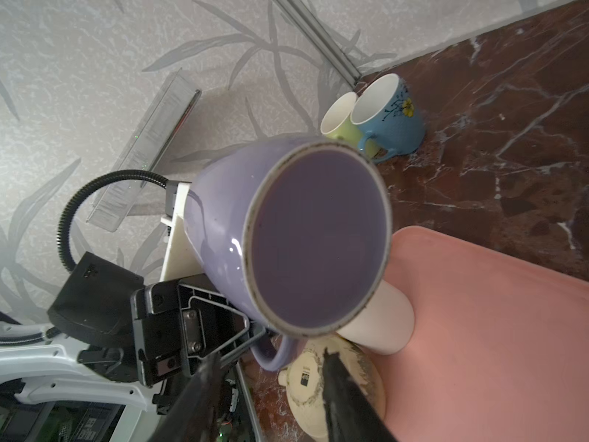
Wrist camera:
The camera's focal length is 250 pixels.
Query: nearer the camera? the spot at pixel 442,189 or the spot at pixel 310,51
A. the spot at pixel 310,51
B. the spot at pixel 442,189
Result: B
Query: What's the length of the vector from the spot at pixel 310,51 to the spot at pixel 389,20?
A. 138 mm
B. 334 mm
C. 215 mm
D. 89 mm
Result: C
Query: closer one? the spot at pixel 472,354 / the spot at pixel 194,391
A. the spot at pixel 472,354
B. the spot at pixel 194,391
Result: B
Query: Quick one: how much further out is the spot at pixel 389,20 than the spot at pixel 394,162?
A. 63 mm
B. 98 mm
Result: B
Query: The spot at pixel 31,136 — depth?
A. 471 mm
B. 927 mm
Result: A
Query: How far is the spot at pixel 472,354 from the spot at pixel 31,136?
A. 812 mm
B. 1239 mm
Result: A
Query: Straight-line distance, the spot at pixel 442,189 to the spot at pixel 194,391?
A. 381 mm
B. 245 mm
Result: A
